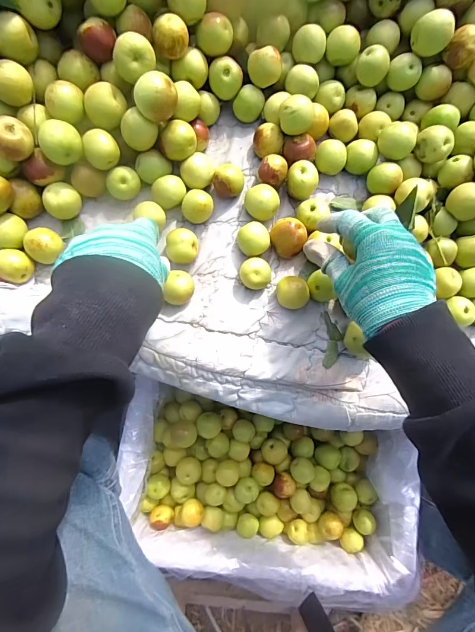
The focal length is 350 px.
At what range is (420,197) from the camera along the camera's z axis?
0.37 m

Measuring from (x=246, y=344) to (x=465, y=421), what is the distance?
20.9cm

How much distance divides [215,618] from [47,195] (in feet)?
2.44

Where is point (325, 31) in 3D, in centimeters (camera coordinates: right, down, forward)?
(9.7, -31.3, 38.4)

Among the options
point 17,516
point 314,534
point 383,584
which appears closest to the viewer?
point 17,516

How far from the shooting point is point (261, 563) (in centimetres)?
47.9

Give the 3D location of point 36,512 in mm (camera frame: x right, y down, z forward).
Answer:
(-109, 107, 191)

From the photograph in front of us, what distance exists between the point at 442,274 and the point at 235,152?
0.892 ft

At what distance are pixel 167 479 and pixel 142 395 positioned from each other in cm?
15.7

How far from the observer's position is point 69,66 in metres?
0.35

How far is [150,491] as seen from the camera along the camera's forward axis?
1.693ft

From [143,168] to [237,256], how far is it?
14.1cm

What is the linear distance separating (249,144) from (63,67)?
0.662ft

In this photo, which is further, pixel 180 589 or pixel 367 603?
pixel 180 589

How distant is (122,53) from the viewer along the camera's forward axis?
1.084 feet

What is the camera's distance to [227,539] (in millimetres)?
513

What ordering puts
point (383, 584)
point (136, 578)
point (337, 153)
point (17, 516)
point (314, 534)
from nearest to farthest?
point (17, 516) → point (136, 578) → point (337, 153) → point (383, 584) → point (314, 534)

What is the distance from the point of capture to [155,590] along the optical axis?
12.78 inches

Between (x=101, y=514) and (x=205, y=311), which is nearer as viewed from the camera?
(x=101, y=514)

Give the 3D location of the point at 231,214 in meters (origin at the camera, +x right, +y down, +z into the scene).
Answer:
(-0.007, -0.115, 0.398)

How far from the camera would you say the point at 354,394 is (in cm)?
38.6

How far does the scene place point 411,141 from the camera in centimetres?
37.2

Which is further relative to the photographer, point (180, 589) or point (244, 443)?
point (180, 589)
